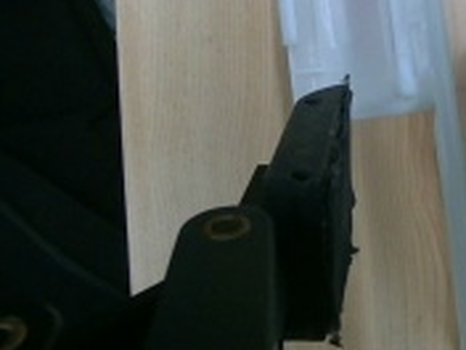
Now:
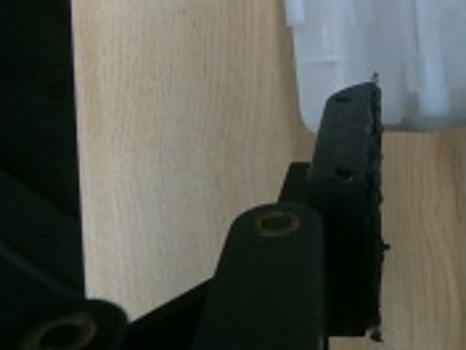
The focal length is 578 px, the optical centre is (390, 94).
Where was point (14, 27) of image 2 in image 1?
[58, 59]
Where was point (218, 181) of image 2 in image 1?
[240, 179]
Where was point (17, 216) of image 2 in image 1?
[62, 221]
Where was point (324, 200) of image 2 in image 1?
on the gripper
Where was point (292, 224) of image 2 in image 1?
on the gripper
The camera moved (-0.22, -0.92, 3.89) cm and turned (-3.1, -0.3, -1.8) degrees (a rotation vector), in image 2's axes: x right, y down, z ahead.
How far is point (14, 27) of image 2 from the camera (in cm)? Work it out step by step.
In image 1: (58, 59)
Lens distortion: small
With the camera's turn undone = (58, 59) rotated by (3.1, 0.3, 1.8) degrees = (62, 17)
Parallax in x = 62 - 14 = 48 px
Pixels from centre = 62 - 390 = -328 px
Depth = (focal length × move right - pixels from centre × move ahead) / parallax = (578 × (-0.22) - (-328) × 3.89) / 48 = (-127.16 - (-1275.92)) / 48 = 1148.76 / 48 = 23.9 cm
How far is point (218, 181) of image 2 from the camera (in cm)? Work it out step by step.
In image 1: (240, 179)
Lens distortion: small
With the camera's turn undone = (240, 179) rotated by (3.1, 0.3, 1.8) degrees = (242, 143)
Parallax in y = 143 - 181 = -38 px
Pixels from centre = 143 - 94 = 49 px
Depth = (focal length × move down - pixels from centre × move ahead) / parallax = (578 × (-0.92) - 49 × 3.89) / (-38) = (-531.76 - 190.61) / (-38) = -722.37 / (-38) = 19.0 cm
